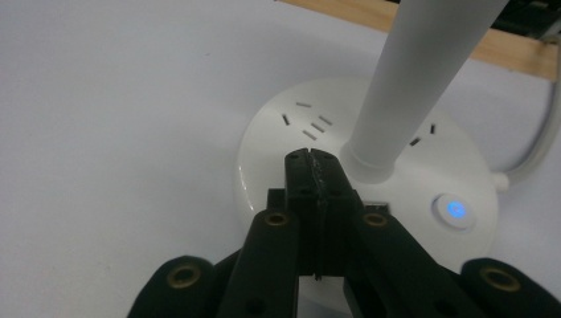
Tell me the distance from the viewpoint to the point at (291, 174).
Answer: 8.9cm
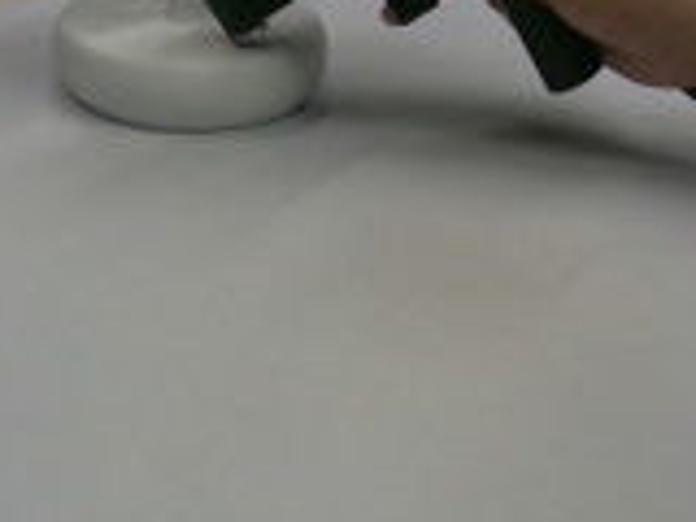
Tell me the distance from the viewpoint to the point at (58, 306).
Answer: 28.3cm
